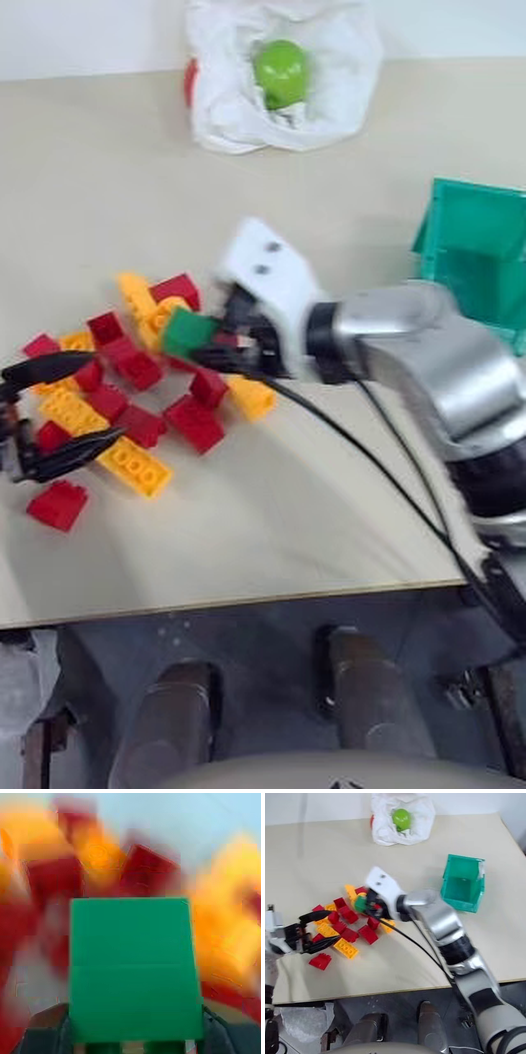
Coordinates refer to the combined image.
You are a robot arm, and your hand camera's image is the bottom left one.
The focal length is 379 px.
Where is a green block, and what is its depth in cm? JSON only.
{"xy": [133, 971], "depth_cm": 9.1}
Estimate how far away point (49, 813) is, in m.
0.210
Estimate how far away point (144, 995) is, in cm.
8.9
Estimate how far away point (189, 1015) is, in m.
0.087
